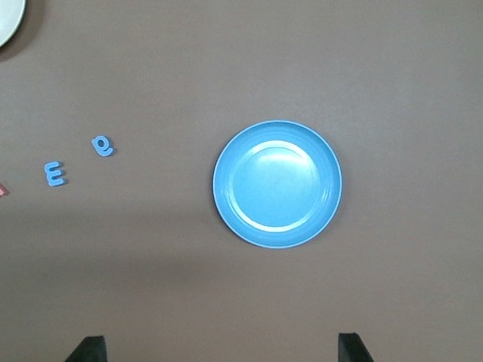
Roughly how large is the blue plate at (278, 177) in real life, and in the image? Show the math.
Physical size: about 19.7 cm
Edges: (213, 184), (341, 184)
Size in the image = 341 - 213 = 128 px
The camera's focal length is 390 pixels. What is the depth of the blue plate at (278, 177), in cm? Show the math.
Depth = focal length * physical size / size in the image = 390 * 19.7 / 128 = 60.0 cm
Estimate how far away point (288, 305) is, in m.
0.645
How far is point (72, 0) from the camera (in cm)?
59.3
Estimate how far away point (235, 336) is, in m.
0.649
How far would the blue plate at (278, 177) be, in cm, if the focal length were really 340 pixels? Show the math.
Depth = focal length * physical size / size in the image = 340 * 19.7 / 128 = 52.3 cm
